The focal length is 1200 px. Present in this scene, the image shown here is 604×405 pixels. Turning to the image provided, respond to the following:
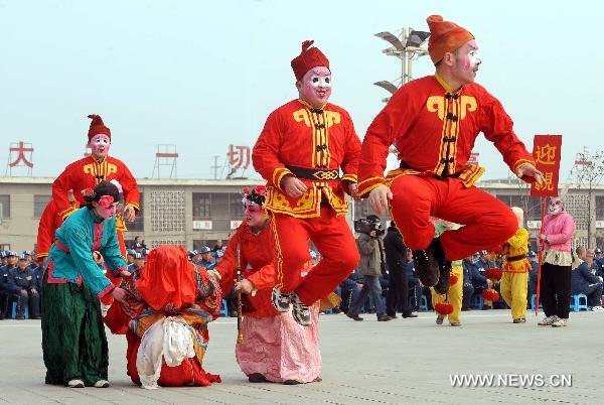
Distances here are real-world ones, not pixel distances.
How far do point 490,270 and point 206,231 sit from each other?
139ft

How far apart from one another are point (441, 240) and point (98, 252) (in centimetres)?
400

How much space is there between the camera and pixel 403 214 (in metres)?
7.25

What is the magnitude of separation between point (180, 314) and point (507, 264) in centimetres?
890

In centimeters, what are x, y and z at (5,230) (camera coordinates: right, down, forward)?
(-1172, 109, 4741)

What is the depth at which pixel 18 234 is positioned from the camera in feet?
156

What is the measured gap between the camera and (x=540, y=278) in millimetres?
16625

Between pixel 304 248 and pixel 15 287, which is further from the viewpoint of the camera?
pixel 15 287

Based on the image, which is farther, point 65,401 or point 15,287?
point 15,287

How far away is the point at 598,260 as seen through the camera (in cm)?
2670

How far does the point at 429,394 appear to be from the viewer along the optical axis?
8.83 meters

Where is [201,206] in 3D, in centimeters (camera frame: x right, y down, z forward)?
(-431, 15, 5162)

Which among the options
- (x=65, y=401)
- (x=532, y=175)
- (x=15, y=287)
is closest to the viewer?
(x=532, y=175)

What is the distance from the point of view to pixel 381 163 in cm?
745

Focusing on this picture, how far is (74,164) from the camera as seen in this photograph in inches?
511

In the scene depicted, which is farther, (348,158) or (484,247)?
(348,158)

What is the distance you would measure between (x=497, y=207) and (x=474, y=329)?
939 centimetres

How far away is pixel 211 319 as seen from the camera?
34.4 feet

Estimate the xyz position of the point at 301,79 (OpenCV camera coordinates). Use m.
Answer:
(0.00, -0.94, 9.09)

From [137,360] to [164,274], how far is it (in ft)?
2.51

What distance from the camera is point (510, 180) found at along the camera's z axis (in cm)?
5212

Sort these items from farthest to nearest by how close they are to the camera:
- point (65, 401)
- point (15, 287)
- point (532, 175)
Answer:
point (15, 287) → point (65, 401) → point (532, 175)

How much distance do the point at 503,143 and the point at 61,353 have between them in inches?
178
